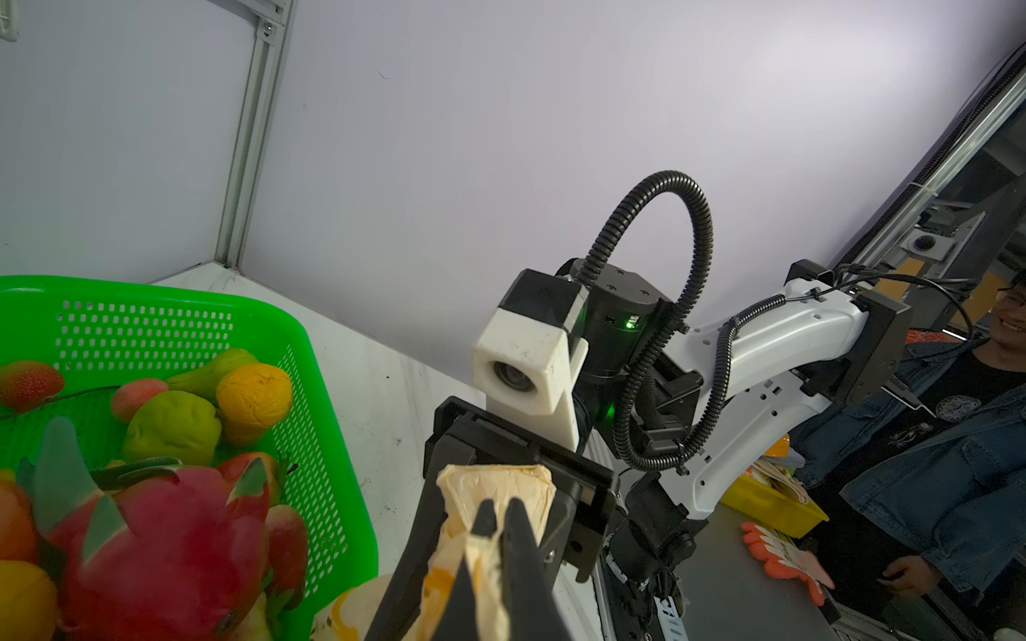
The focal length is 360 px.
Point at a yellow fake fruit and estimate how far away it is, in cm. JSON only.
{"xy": [254, 390], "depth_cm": 35.7}
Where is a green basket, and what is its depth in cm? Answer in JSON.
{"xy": [115, 332], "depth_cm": 36.6}
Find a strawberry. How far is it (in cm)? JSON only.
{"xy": [286, 528], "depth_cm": 29.5}
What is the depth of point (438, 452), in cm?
17.1
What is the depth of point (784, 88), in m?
0.567
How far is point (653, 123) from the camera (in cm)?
58.8
